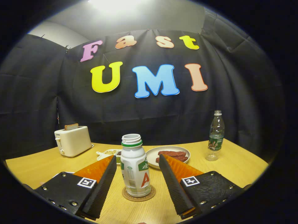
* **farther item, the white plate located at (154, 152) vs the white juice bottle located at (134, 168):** the white plate
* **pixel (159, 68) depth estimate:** 79 cm
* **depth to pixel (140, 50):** 81 cm
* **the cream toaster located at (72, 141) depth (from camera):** 43 cm
